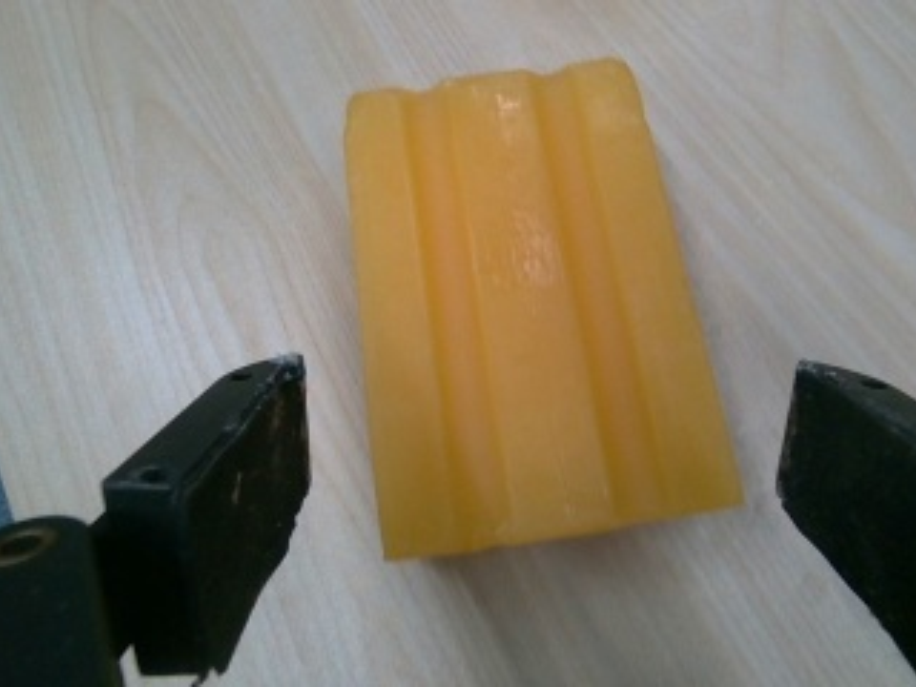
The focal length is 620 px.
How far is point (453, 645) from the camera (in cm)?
14.4
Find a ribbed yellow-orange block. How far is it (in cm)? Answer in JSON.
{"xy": [548, 433], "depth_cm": 12.6}
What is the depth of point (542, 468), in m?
0.124
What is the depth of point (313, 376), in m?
0.162
